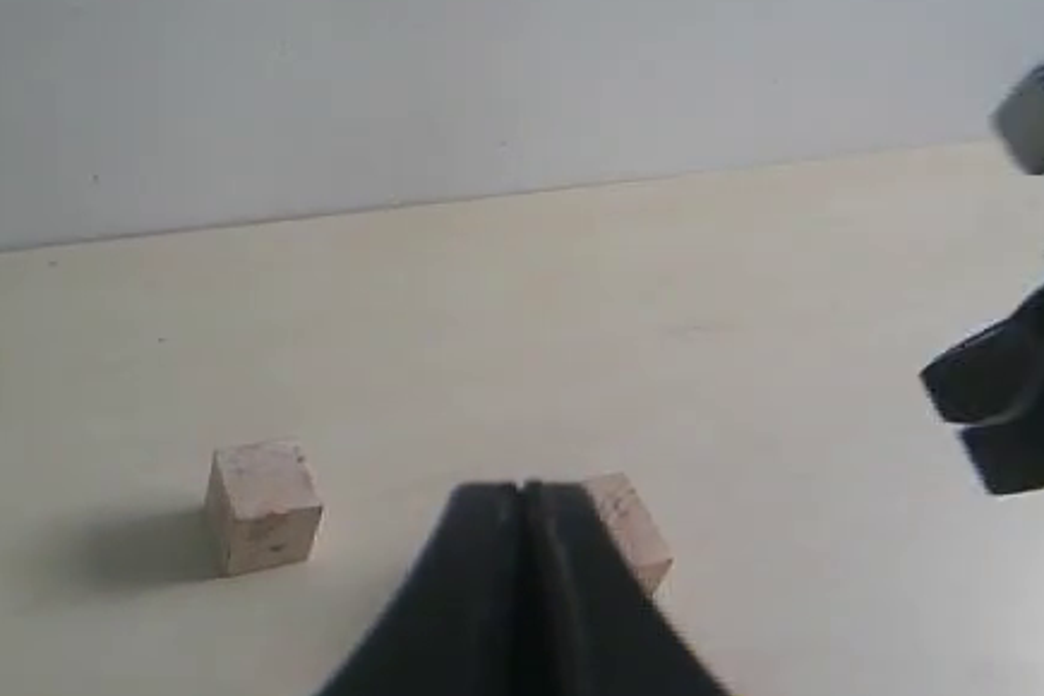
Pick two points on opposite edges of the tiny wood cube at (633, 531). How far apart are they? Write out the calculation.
Real size ≈ 5.4 cm
Edge pixels: (601, 475), (660, 579)
Apparent size = √((660 − 601)² + (579 − 475)²) = 120 px
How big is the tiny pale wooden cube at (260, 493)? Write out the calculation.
Real size ≈ 5.4 cm
Edge pixels: (251, 445), (275, 565)
Apparent size = √((275 − 251)² + (565 − 445)²) = 122 px
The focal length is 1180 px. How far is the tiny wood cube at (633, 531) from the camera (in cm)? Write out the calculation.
Depth = focal length × real size ÷ apparent size = 1180 × 5.4 ÷ 120 = 53.1 cm
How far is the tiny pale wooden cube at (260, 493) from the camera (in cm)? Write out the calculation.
Depth = focal length × real size ÷ apparent size = 1180 × 5.4 ÷ 122 = 52.2 cm
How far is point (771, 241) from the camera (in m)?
0.833
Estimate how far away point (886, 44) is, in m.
0.876
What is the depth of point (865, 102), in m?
0.912
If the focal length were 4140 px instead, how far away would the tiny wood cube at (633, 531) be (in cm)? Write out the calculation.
Depth = focal length × real size ÷ apparent size = 4140 × 5.4 ÷ 120 = 186.3 cm
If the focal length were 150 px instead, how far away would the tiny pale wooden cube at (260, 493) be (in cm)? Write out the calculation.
Depth = focal length × real size ÷ apparent size = 150 × 5.4 ÷ 122 = 6.6 cm
